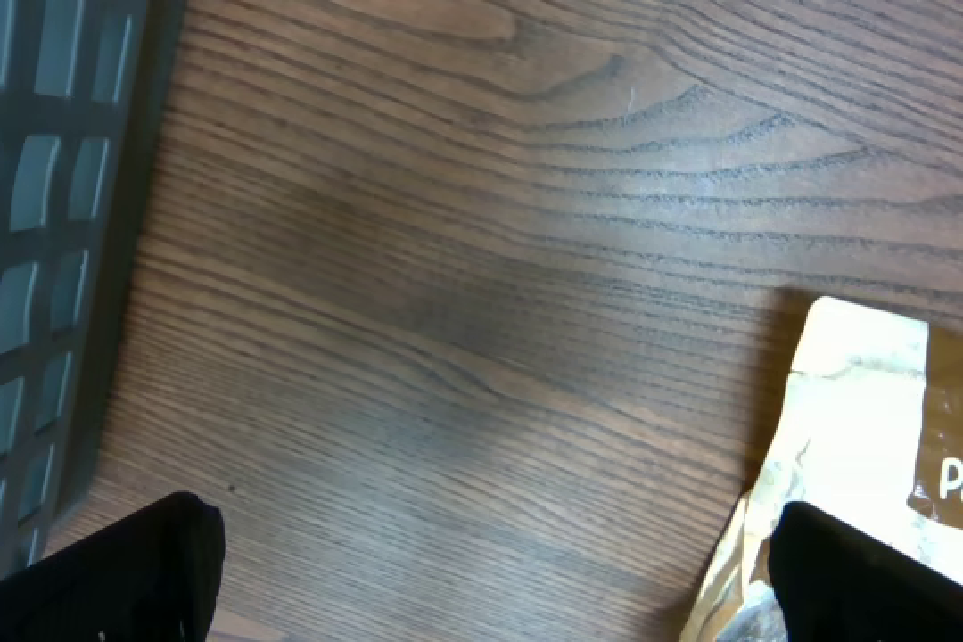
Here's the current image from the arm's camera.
Prompt: The gripper needs to line up with the snack bag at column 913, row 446; what side-to-side move does that take? Tell me briefly.
Response: Probably 15.7 cm to the right.

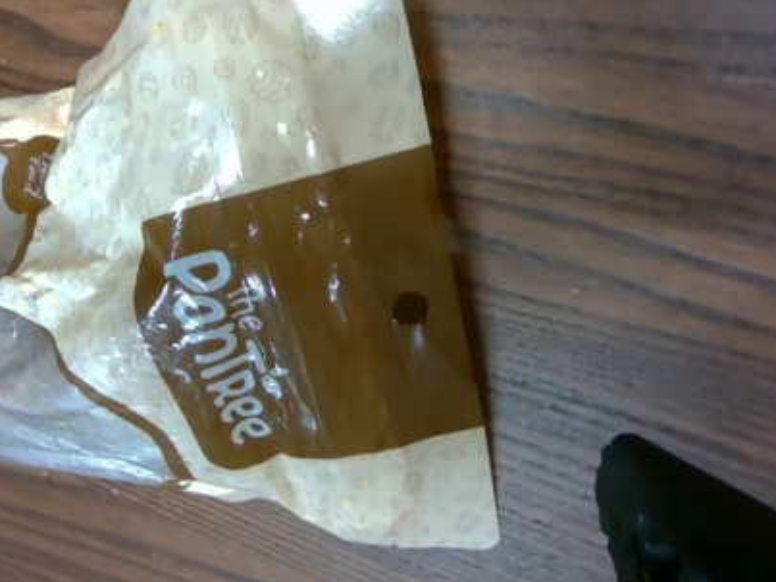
Prompt: The gripper needs to line up with the packet; what side-to-side move does that take? Tell me briefly.
Response: Probably 4.4 cm to the left.

